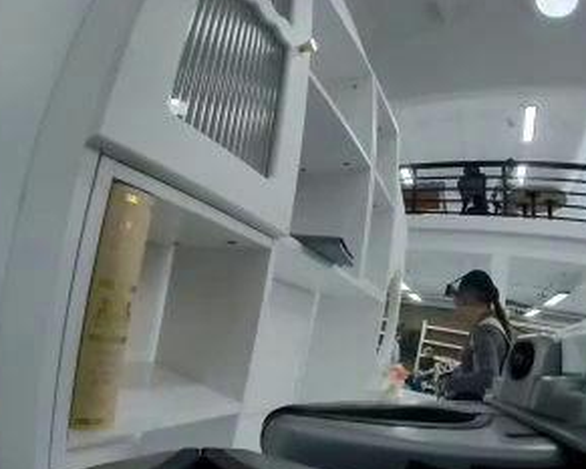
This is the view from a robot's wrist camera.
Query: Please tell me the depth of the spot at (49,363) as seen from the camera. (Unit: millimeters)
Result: Roughly 168 mm from the viewpoint.
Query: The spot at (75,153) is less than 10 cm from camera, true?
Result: No
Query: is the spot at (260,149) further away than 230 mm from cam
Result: Yes
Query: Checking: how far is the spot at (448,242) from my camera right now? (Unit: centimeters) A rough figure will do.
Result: 505 cm.
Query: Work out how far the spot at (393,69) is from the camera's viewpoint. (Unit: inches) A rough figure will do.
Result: Looks like 194 in.
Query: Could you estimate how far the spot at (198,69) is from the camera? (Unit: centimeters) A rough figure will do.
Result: It's about 31 cm away.
